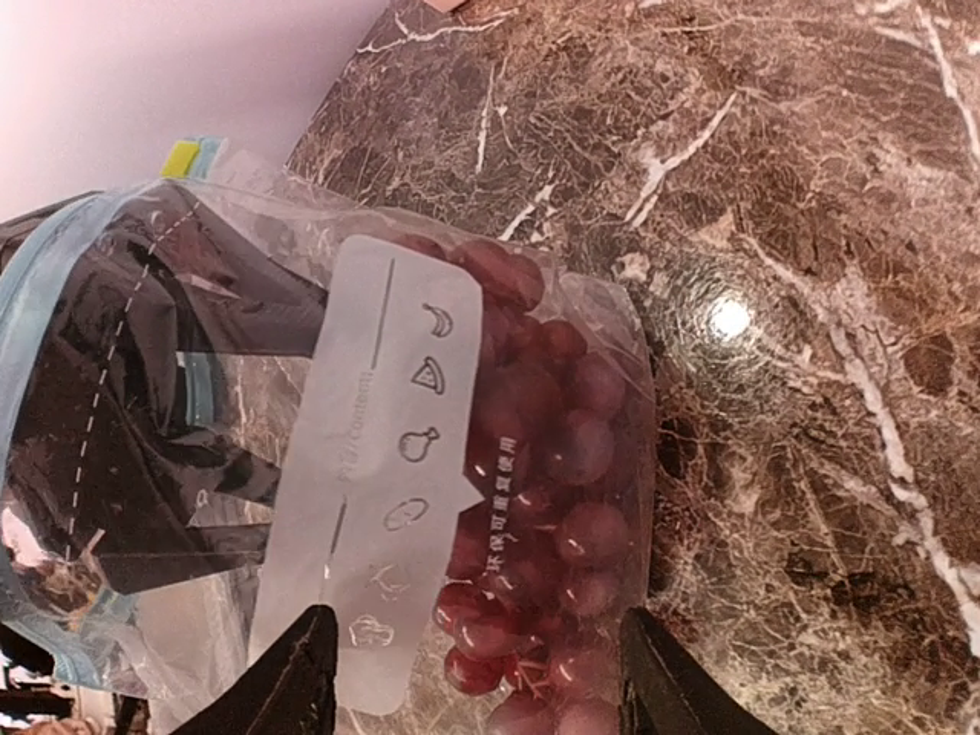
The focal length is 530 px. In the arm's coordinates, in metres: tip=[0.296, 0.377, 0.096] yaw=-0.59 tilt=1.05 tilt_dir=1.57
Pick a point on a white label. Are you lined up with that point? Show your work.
White label: at (375, 490)
Going straight down, the gripper lands at: (660, 598)
Offset right in the image: about -0.018 m
Offset up in the image: about 0.030 m
Image right, in the arm's axes = (cos(yaw), sin(yaw)) = (cos(-0.59), sin(-0.59)) = (0.831, -0.556)
Image up, in the arm's axes = (-sin(yaw), cos(yaw)) = (0.556, 0.831)
Move = offset right * image right + offset up * image up = -0.018 * (0.831, -0.556) + 0.030 * (0.556, 0.831) = (0.002, 0.035) m
Goal = tip + move = (0.296, 0.377) + (0.002, 0.035) = (0.298, 0.412) m
Length of the move = sqrt(0.002^2 + 0.035^2) = 0.035 m
Lined up (within 0.02 m)? 0.035 >= 0.02, so no
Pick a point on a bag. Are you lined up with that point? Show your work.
Bag: at (169, 435)
Going straight down, the gripper lands at: (660, 598)
Offset right in the image: about -0.038 m
Offset up in the image: about 0.037 m
Image right, in the arm's axes = (cos(yaw), sin(yaw)) = (cos(-0.59), sin(-0.59)) = (0.831, -0.556)
Image up, in the arm's axes = (-sin(yaw), cos(yaw)) = (0.556, 0.831)
Move = offset right * image right + offset up * image up = -0.038 * (0.831, -0.556) + 0.037 * (0.556, 0.831) = (-0.011, 0.052) m
Goal = tip + move = (0.296, 0.377) + (-0.011, 0.052) = (0.285, 0.429) m
Length of the move = sqrt((-0.011)^2 + 0.052^2) = 0.053 m
Lined up (within 0.02 m)? 0.053 >= 0.02, so no
